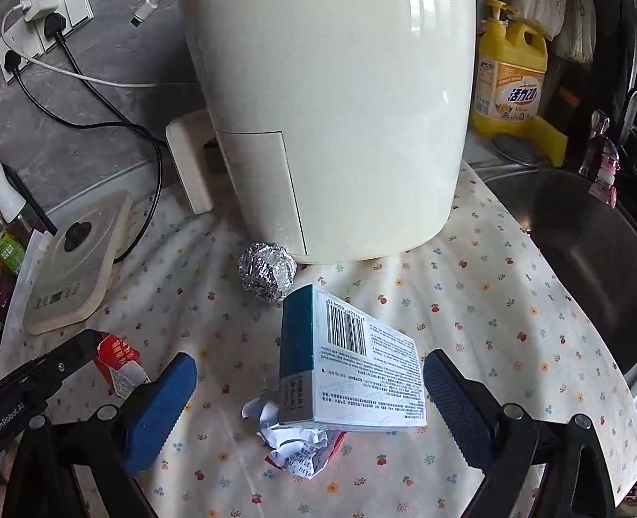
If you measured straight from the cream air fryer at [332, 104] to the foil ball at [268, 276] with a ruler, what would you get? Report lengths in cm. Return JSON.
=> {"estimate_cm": 12.9}
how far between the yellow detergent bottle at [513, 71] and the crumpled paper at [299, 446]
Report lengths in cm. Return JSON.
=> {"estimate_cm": 53.0}
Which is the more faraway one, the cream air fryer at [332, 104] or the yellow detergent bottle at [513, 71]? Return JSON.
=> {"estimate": "yellow detergent bottle"}
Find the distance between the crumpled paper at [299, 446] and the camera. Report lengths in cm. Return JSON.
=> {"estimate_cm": 14.0}
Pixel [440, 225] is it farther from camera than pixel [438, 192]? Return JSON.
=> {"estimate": true}
